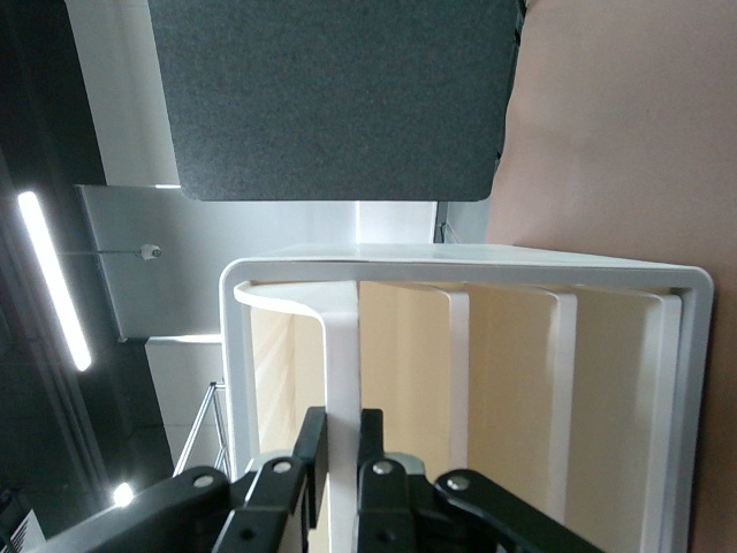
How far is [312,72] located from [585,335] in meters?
2.470

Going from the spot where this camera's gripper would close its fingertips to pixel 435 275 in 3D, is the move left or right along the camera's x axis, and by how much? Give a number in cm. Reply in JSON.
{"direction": "right", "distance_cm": 4.2}

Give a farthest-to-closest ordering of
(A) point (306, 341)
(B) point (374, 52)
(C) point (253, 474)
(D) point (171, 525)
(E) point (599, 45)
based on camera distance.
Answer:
(B) point (374, 52)
(E) point (599, 45)
(A) point (306, 341)
(C) point (253, 474)
(D) point (171, 525)

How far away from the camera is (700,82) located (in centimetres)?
28.3

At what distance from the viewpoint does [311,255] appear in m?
0.238

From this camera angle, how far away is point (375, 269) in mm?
211

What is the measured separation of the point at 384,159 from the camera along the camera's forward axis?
266.5cm

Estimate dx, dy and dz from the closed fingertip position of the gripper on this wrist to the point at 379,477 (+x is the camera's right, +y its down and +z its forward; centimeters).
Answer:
(1.2, -1.2, -4.9)

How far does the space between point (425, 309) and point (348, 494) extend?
114mm

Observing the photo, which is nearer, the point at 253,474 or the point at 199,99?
the point at 253,474

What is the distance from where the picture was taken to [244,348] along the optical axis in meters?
0.234

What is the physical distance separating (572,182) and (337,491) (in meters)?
0.401

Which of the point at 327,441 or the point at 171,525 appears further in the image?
the point at 327,441

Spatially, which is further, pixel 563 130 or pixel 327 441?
pixel 563 130

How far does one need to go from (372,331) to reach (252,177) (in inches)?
103.43

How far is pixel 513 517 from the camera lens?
9.7cm

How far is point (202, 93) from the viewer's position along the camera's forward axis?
2423mm

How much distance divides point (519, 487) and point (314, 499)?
21.2 cm

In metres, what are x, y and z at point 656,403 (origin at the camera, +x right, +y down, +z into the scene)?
(0.182, 0.078, 0.282)

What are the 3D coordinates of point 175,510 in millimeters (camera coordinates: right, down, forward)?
(-44, 51, 99)

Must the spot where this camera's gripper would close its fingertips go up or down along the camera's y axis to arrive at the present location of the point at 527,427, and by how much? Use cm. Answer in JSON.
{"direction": "down", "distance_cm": 3.3}

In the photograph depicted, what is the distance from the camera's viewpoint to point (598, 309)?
0.282 meters

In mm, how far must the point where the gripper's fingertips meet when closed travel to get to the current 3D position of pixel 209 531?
64

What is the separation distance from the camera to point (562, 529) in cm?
9.4

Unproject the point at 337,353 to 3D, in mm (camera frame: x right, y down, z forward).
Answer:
(-12, 24, 151)

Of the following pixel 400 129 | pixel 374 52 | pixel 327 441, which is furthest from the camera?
pixel 400 129

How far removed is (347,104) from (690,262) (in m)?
2.448
